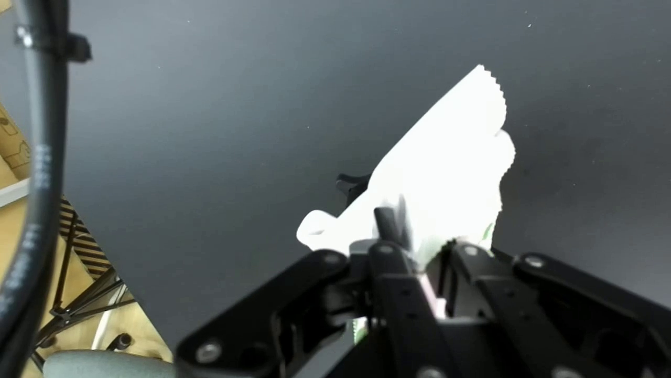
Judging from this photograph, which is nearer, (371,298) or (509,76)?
(371,298)

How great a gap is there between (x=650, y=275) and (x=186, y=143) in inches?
22.35

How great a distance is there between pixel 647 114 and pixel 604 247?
15.4 centimetres

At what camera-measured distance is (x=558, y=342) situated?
0.08m

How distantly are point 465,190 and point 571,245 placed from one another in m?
0.38

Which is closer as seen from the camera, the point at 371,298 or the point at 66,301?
the point at 371,298

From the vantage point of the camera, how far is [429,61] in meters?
0.39

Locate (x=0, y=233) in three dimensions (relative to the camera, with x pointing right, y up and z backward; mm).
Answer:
(-972, -123, -1112)

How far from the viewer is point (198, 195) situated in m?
0.48

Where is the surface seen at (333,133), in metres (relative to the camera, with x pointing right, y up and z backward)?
(-0.004, 0.065, -0.427)

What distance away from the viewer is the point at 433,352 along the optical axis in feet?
0.25

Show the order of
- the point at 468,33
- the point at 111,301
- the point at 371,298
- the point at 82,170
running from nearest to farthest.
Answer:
the point at 371,298 → the point at 468,33 → the point at 82,170 → the point at 111,301

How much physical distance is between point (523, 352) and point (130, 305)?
182.7 centimetres

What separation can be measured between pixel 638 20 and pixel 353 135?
0.933 feet

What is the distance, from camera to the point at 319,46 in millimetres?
393

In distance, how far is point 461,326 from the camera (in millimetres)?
95

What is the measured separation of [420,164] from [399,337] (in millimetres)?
87

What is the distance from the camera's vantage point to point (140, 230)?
51.2cm

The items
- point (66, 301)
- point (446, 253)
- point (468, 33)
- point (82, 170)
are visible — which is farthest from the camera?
point (66, 301)

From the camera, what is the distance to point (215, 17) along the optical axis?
39.3 centimetres

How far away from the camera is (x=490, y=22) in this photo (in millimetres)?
367

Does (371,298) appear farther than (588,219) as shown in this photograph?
No

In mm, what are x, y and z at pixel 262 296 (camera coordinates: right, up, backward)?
(-20, -28, -102)
